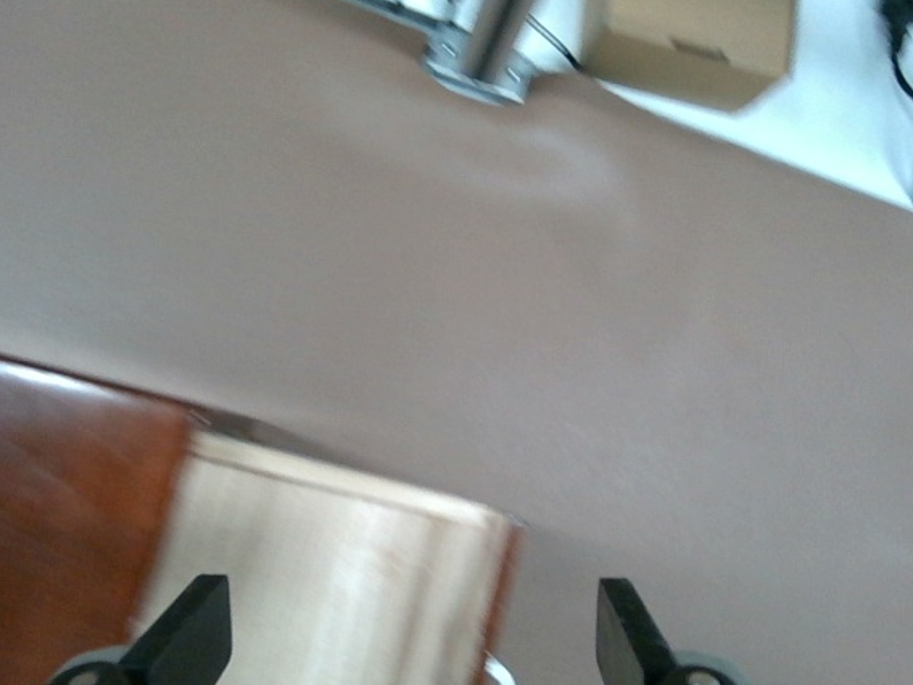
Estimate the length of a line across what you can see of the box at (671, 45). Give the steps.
Actual span ~ 18.0 cm
Edge pixels: (583, 45), (793, 45)
Span in the image = 793 - 583 = 210 px
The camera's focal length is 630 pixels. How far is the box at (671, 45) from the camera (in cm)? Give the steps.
Distance = focal length * actual span / span in the image = 630 * 18.0 / 210 = 54.0 cm
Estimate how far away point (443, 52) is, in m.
0.52
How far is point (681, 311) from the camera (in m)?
0.54
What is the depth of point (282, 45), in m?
0.49
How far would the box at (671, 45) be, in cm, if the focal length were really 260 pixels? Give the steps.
Distance = focal length * actual span / span in the image = 260 * 18.0 / 210 = 22.3 cm
